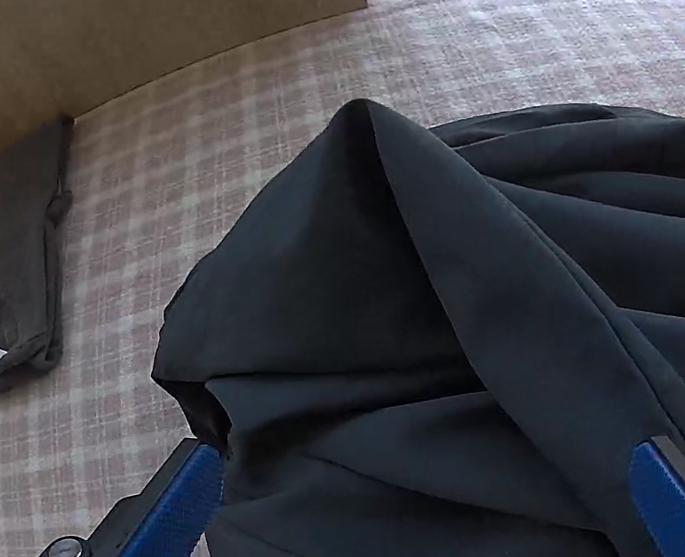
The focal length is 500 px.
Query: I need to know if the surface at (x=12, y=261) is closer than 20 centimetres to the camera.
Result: No
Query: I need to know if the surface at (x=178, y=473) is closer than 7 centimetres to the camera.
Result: No
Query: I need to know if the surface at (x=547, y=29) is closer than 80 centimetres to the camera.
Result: Yes
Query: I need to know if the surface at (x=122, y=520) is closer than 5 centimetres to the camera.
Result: No
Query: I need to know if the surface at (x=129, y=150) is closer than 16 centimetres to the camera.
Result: No
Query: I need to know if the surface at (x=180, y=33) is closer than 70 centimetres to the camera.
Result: Yes
